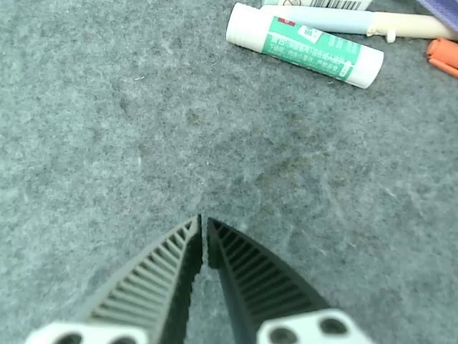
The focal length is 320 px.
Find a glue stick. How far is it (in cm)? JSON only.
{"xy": [304, 46], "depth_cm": 16.4}
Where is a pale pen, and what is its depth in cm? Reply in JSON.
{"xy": [358, 21], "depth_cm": 17.7}
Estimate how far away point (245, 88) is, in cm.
17.3
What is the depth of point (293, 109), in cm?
17.2
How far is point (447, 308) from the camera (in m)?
0.149
